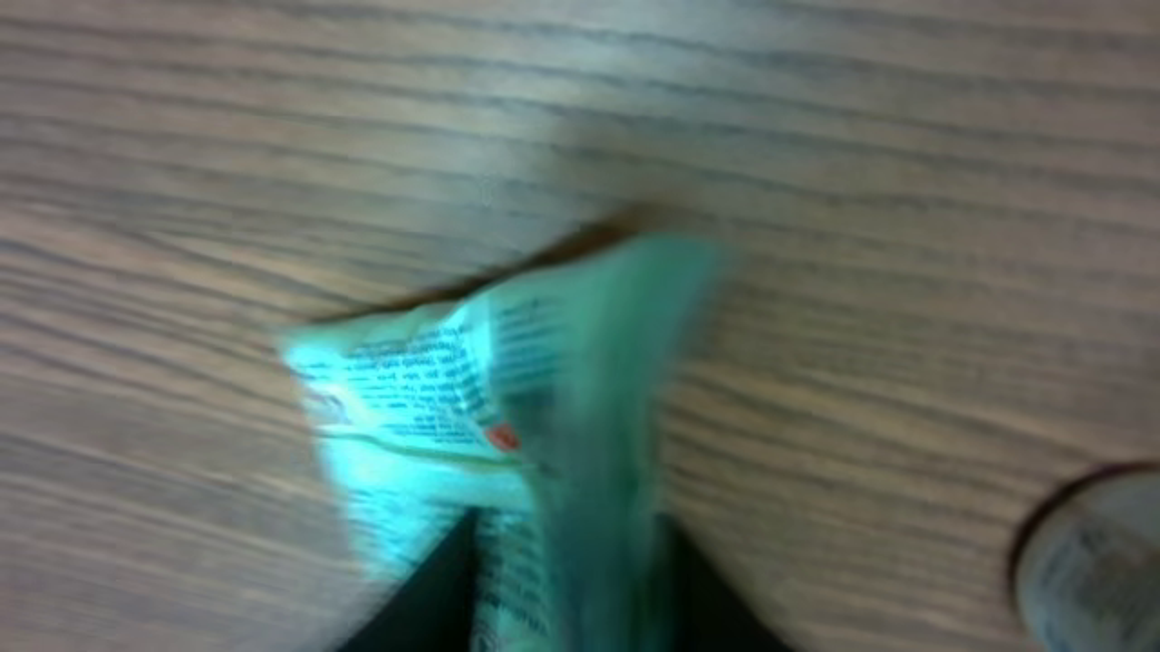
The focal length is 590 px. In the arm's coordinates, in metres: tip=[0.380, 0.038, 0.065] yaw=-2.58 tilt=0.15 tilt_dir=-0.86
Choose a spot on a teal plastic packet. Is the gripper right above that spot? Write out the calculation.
Teal plastic packet: at (481, 406)
Spot straight below the gripper: (579, 413)
Offset right in the image ≈ -0.024 m
Offset up in the image ≈ 0.000 m
Image right, in the arm's axes = (cos(yaw), sin(yaw)) = (cos(-2.58), sin(-2.58)) = (-0.846, -0.533)
Image up, in the arm's axes = (-sin(yaw), cos(yaw)) = (0.533, -0.846)
Move = offset right × image right + offset up × image up = -0.024 × (-0.846, -0.533) + 0.000 × (0.533, -0.846) = (0.020, 0.013) m
New position = tip + move = (0.380, 0.038) + (0.020, 0.013) = (0.400, 0.051) m
Distance to move = √(0.020² + 0.013²) = 0.024 m
Lined up (within 0.02 m)? 0.024 ≥ 0.02, so no
